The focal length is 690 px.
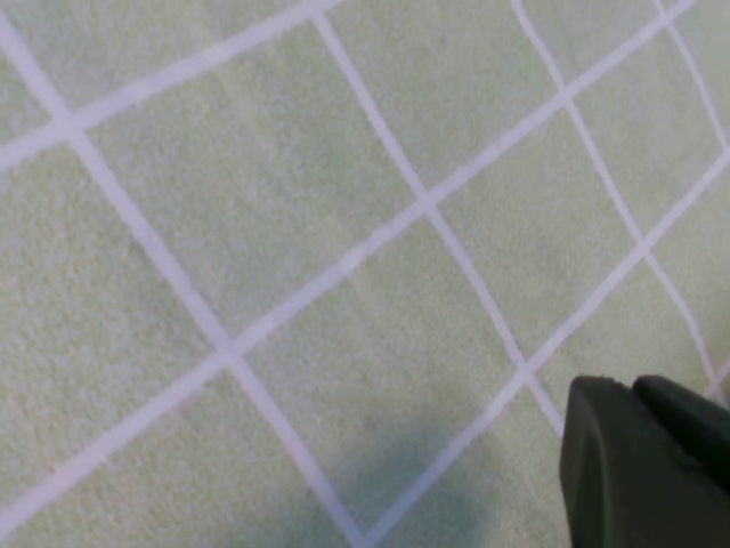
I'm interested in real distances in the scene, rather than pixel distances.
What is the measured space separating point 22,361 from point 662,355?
13.1 cm

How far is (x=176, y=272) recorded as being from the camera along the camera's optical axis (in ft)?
0.34

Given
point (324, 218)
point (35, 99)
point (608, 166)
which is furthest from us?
point (608, 166)

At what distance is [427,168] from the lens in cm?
13.0

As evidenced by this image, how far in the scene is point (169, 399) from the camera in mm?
100

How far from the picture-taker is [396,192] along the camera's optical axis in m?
0.12

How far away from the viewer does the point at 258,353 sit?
4.23 inches

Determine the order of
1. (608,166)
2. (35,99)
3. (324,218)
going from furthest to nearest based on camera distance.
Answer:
(608,166) → (324,218) → (35,99)

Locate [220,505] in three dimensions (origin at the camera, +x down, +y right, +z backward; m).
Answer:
(0.032, -0.021, -0.101)

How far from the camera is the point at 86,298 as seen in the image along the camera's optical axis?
96 millimetres

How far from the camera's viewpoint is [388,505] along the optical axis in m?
0.12

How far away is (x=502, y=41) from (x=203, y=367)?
9.2 cm

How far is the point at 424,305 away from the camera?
12.5 centimetres

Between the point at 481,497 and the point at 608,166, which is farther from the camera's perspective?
the point at 608,166

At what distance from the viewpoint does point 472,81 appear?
138 millimetres

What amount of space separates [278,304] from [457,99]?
57mm

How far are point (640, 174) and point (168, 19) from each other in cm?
11.1

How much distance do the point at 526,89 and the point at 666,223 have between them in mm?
50

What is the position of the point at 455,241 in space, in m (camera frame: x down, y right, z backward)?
(-0.008, 0.018, -0.131)

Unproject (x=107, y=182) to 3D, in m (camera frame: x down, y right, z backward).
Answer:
(-0.015, -0.036, -0.099)

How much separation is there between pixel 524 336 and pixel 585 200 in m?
0.04

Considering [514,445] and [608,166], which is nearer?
[514,445]
